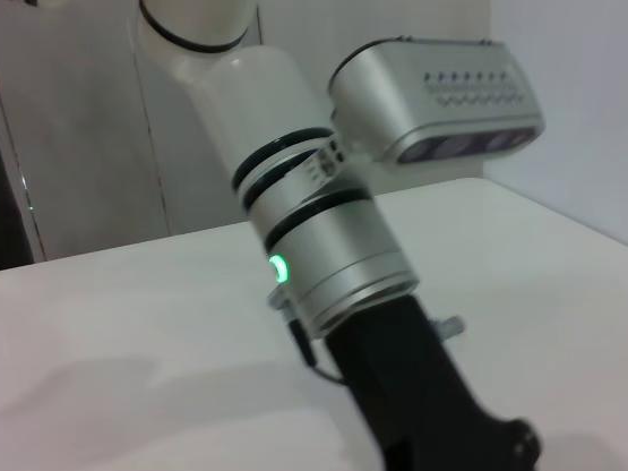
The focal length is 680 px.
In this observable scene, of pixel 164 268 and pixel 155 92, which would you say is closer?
pixel 164 268

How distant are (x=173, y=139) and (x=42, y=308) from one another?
119.9 centimetres

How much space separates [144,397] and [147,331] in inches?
3.30

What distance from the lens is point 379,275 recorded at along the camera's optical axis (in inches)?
11.40

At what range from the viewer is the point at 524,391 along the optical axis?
1.464 feet

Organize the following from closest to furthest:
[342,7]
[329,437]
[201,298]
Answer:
[329,437] < [201,298] < [342,7]

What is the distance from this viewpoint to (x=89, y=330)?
0.543 metres

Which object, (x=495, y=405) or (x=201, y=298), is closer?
(x=495, y=405)

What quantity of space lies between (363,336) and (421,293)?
293 millimetres

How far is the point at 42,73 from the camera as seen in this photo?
1.553 meters

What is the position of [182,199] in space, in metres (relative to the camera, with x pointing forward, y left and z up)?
(1.813, 0.344, 0.094)

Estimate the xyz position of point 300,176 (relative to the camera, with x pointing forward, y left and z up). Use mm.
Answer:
(302, 6, 26)

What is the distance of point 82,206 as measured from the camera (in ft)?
5.642

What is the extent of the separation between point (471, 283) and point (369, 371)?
320 millimetres

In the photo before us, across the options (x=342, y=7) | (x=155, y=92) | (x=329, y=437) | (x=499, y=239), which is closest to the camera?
(x=329, y=437)

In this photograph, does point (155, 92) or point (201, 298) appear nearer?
point (201, 298)

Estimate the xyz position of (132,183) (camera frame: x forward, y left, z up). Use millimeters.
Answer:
(1743, 454, 129)

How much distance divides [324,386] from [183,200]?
1.411m

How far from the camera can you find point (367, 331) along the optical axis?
28.3 cm

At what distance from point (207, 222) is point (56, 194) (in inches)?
15.17

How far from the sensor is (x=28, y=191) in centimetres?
166.1

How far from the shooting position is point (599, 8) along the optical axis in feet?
1.929

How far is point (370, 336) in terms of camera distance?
28.2 centimetres
